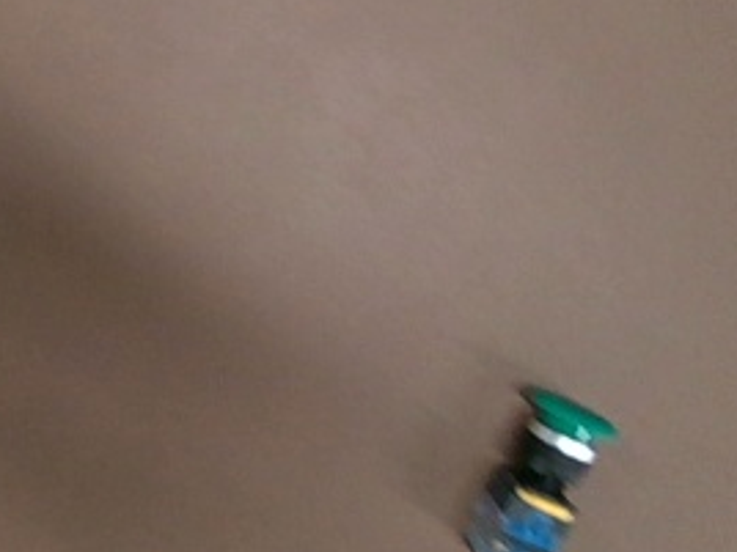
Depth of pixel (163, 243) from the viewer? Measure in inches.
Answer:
18.5 in.
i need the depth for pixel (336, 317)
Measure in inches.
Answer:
19.1 in.
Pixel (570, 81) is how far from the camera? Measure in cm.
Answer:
48.5 cm.
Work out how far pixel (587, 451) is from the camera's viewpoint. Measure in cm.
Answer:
47.6 cm.
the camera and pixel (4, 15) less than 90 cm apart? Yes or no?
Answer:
Yes.
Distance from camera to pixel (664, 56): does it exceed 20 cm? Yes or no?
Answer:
Yes.
